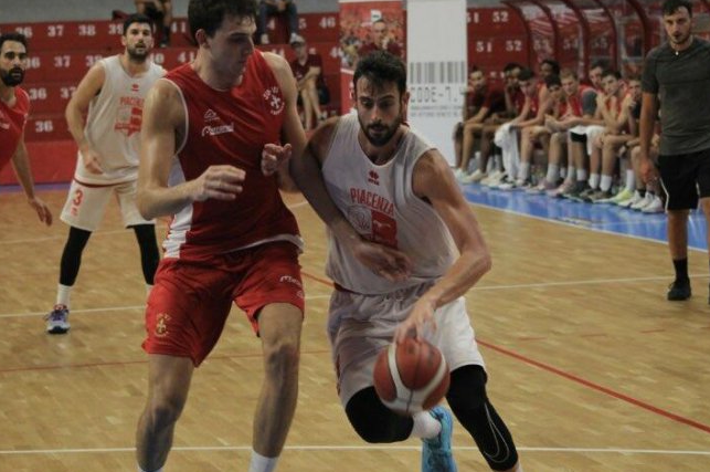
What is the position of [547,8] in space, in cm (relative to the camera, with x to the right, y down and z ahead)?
(262, -311, 2841)

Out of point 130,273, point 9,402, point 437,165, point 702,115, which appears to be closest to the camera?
point 437,165

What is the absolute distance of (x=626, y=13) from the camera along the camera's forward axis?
2624 cm

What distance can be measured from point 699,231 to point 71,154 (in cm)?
1333

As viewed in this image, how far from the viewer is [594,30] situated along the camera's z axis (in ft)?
88.7

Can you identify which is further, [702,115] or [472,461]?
[702,115]

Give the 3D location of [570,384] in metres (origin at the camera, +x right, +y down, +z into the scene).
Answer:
(1.10, 0.76, 10.66)

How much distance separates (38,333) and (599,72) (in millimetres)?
10366

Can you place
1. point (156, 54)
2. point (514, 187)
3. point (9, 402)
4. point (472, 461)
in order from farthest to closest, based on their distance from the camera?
1. point (156, 54)
2. point (514, 187)
3. point (9, 402)
4. point (472, 461)

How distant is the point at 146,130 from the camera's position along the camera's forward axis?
23.9 feet

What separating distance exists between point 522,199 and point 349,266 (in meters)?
16.3

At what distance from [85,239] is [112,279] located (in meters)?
3.13

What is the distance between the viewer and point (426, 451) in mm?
7521

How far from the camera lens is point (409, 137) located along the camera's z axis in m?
7.16

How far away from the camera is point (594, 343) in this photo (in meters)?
12.2

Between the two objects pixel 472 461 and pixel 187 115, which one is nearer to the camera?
pixel 187 115

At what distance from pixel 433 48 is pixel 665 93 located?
562 inches

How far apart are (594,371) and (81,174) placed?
3.99m

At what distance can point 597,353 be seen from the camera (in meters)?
11.8

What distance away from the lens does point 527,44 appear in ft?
96.4

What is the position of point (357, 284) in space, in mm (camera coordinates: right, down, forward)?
(8, 177, 7559)

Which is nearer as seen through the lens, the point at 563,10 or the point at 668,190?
the point at 668,190

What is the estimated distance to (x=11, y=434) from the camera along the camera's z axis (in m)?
9.53
